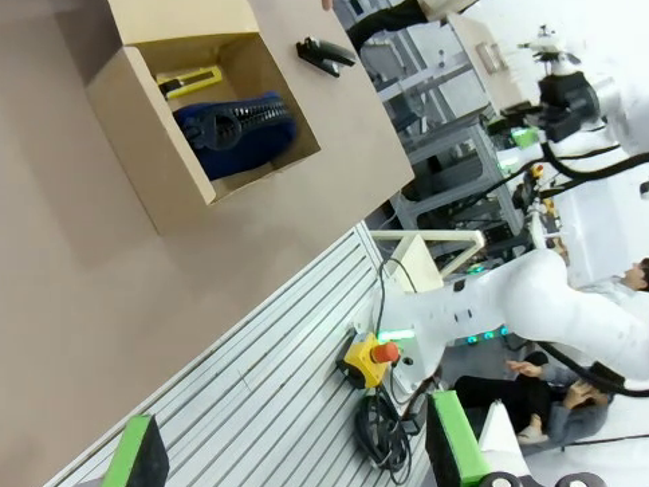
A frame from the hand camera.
What's the depth of the red button at pixel (390, 352) in this frame? Give it in cm. Round it. Answer in JSON.
Answer:
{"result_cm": 86}
Which is at less depth: the yellow utility knife at pixel (189, 79) or the point at (34, 456)? Answer in JSON.
Answer:
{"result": "point at (34, 456)"}
What depth would a depth sensor at the camera report for the point at (389, 301)? Give it in cm. Round it. Answer in JSON.
Answer:
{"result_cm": 103}
